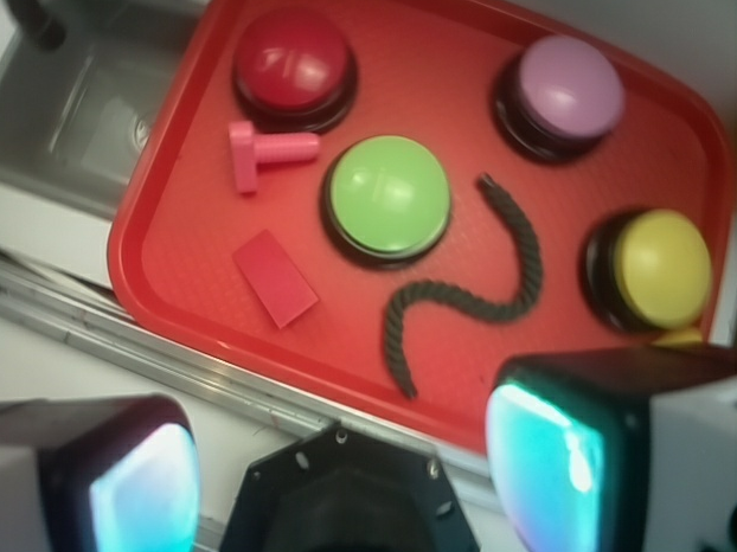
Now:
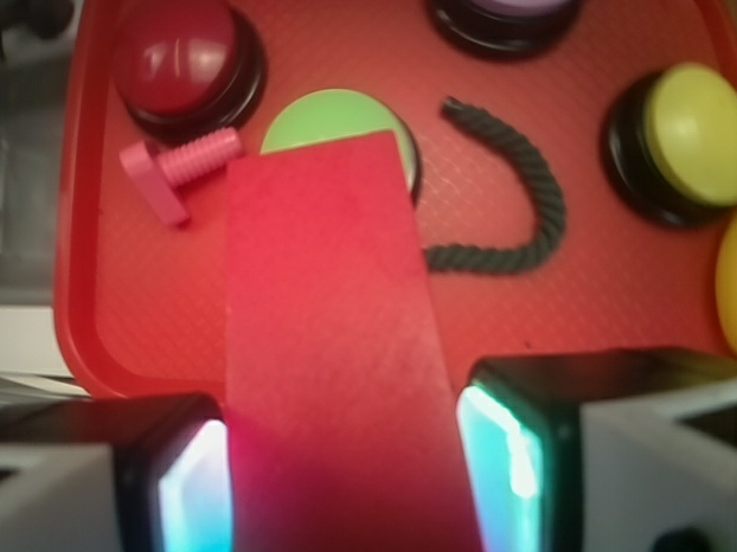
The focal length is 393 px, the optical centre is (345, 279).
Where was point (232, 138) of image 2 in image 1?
[314, 143]
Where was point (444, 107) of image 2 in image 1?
[480, 180]
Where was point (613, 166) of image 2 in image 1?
[586, 267]
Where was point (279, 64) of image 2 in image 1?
[366, 98]
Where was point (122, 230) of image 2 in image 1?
[192, 180]
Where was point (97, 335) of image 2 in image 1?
[140, 258]
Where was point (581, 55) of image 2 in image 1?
[591, 177]
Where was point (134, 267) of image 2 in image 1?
[192, 213]
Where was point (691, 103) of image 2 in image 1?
[658, 242]
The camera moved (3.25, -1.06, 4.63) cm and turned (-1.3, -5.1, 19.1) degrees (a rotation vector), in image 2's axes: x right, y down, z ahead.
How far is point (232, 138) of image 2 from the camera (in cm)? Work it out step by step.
Match in image 1: (314, 143)
Lens distortion: small
Without the rotation = (314, 143) rotated by (1.3, 5.1, -19.1) degrees = (304, 146)
Disparity in x = 304 - 232 = 72 px
Pixels from centre = 304 - 345 = -41 px
Depth = (focal length * move right - pixels from centre * move ahead) / disparity = (393 * 3.25 - (-41) * 4.63) / 72 = (1277.25 - (-189.83)) / 72 = 1467.08 / 72 = 20.4 cm
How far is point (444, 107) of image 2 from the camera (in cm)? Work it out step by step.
Match in image 1: (480, 180)
Lens distortion: small
Without the rotation = (480, 180) rotated by (1.3, 5.1, -19.1) degrees = (477, 121)
Disparity in x = 477 - 444 = 33 px
Pixels from centre = 477 - 345 = 132 px
Depth = (focal length * move right - pixels from centre * move ahead) / disparity = (393 * 3.25 - 132 * 4.63) / 33 = (1277.25 - 611.16) / 33 = 666.09 / 33 = 20.2 cm
